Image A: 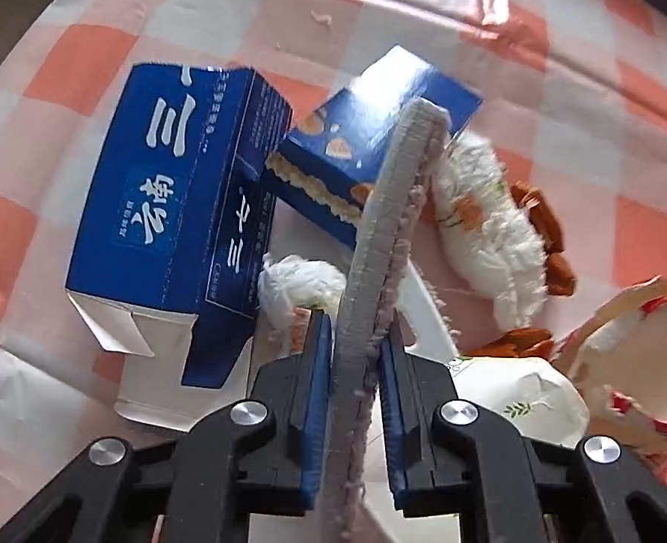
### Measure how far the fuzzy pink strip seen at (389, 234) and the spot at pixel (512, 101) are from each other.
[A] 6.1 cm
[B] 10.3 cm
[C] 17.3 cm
[C] 17.3 cm

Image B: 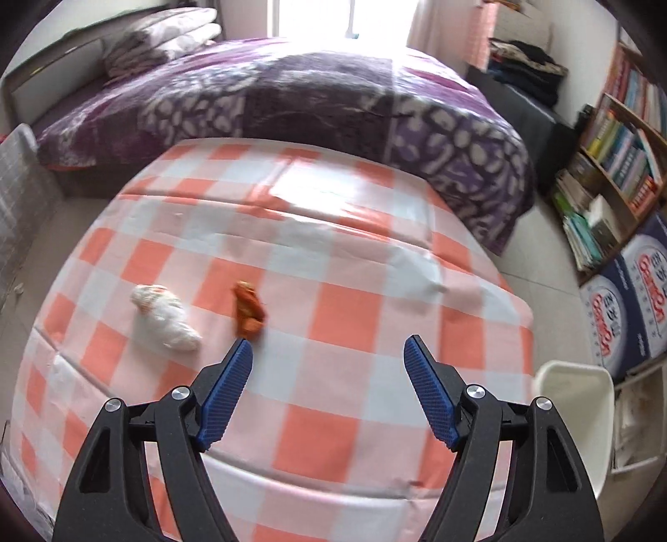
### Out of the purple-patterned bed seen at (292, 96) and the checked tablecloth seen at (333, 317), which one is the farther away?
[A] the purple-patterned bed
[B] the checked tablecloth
[A] the purple-patterned bed

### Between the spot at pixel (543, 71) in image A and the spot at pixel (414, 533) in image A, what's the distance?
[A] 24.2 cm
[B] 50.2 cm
[A] 24.2 cm

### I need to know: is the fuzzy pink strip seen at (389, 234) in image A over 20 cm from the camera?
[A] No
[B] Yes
[A] No

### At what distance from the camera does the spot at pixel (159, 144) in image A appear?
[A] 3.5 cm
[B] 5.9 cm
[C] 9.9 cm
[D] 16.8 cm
[D] 16.8 cm

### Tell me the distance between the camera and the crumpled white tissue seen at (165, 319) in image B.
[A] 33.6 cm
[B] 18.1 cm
[B] 18.1 cm

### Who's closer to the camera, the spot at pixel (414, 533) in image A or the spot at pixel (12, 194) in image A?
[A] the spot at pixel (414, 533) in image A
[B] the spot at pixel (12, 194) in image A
[A] the spot at pixel (414, 533) in image A

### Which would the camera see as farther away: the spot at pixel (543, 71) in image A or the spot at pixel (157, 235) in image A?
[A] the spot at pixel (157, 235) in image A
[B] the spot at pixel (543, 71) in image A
[B] the spot at pixel (543, 71) in image A

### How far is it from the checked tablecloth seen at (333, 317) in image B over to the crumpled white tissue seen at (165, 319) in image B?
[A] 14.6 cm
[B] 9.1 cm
[A] 14.6 cm

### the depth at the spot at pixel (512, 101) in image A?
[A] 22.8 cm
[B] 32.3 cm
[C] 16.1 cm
[A] 22.8 cm

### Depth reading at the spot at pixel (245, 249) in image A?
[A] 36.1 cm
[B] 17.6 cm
[B] 17.6 cm

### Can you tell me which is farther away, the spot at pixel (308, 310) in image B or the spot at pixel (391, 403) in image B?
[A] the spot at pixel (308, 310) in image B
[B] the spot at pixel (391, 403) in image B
[A] the spot at pixel (308, 310) in image B

